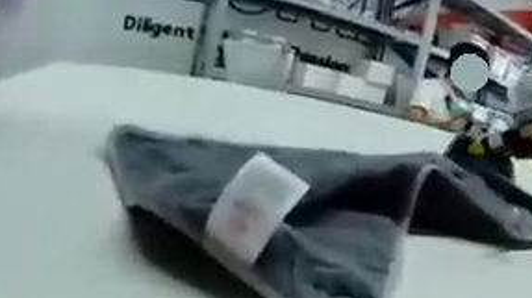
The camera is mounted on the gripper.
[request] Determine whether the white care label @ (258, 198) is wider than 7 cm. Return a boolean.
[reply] false
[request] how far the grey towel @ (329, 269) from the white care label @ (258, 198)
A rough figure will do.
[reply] 5 cm
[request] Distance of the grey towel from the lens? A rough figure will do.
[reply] 19 cm
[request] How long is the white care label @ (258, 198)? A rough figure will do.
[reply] 4 cm
